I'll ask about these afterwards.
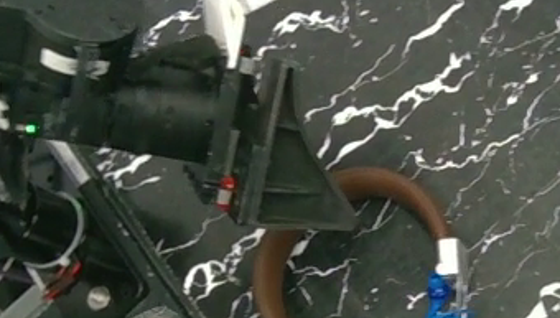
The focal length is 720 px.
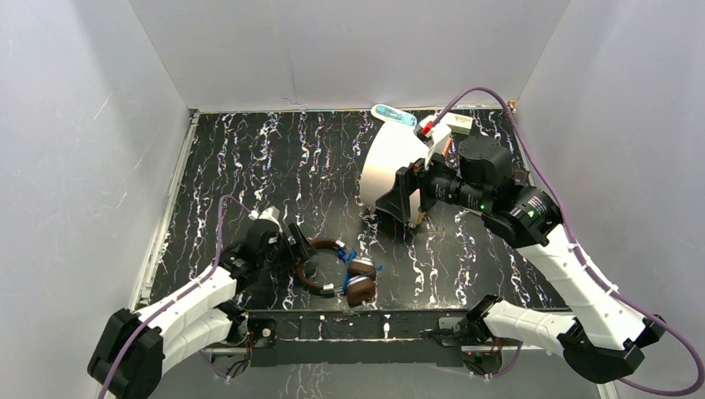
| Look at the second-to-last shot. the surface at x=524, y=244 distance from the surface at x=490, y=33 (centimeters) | 17.1 |
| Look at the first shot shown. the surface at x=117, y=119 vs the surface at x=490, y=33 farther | surface at x=490, y=33 |
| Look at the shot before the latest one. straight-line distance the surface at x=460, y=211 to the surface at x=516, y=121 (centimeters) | 7.9 |
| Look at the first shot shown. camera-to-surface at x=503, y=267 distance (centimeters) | 47.0 |
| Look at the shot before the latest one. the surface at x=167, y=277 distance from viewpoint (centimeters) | 58.1 |
